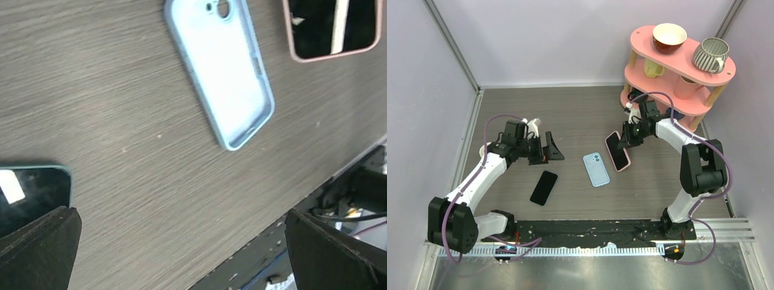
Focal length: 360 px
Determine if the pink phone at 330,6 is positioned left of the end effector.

no

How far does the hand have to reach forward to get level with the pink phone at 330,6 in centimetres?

24.5 cm

